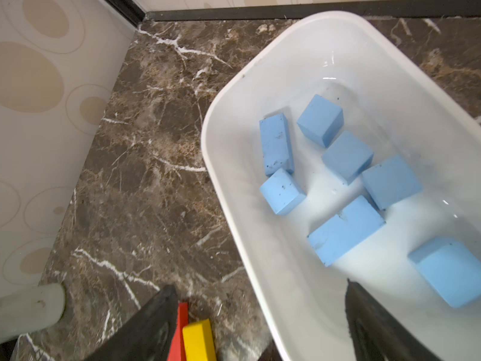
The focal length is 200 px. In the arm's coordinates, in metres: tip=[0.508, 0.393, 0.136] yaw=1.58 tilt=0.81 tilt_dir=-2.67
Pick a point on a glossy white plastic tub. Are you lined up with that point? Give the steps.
Glossy white plastic tub: at (379, 57)
Spot straight below the gripper: (311, 263)
Offset right in the image ≈ 0.068 m
Offset up in the image ≈ 0.142 m
Image right, in the arm's axes = (cos(yaw), sin(yaw)) = (cos(1.58), sin(1.58)) = (-0.009, 1.000)
Image up, in the arm's axes = (-sin(yaw), cos(yaw)) = (-1.000, -0.009)
Move = offset right * image right + offset up * image up = 0.068 * (-0.009, 1.000) + 0.142 * (-1.000, -0.009) = (-0.143, 0.067) m
Target = tip + move = (0.508, 0.393) + (-0.143, 0.067) = (0.365, 0.460) m
Length of the move = sqrt((-0.143)^2 + 0.067^2) = 0.158 m
Lined up (within 0.02 m)? 0.158 >= 0.02, so no
